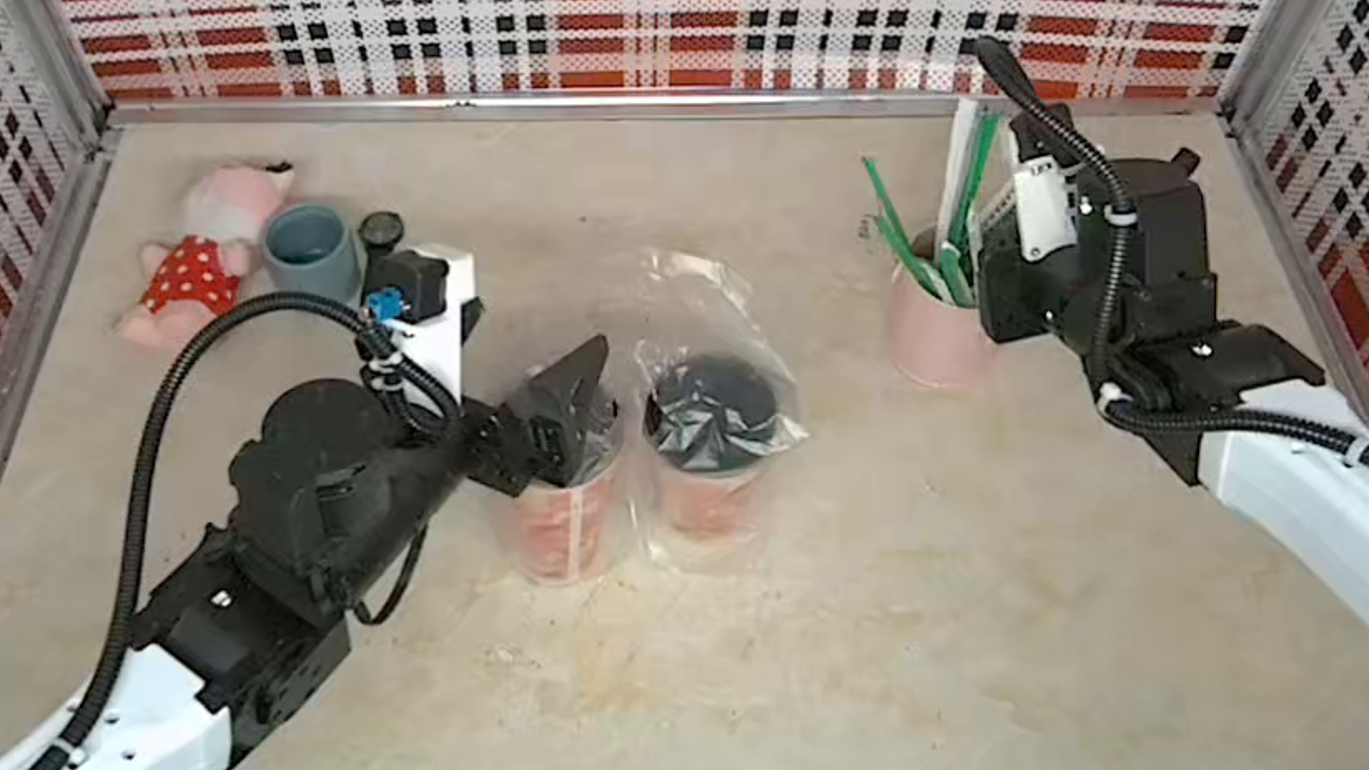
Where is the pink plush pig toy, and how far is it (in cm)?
(190, 283), 102.0 cm
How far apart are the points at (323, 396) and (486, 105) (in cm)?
73.2
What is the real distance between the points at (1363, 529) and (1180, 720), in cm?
41.6
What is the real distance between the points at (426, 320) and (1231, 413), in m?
0.397
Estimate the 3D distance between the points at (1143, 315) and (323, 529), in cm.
43.7
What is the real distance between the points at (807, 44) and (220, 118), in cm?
62.0
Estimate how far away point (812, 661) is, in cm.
88.3
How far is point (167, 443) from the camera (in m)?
0.635
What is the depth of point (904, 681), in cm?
87.2
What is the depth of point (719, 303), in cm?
78.9
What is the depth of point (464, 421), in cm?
65.9
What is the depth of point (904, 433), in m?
1.009
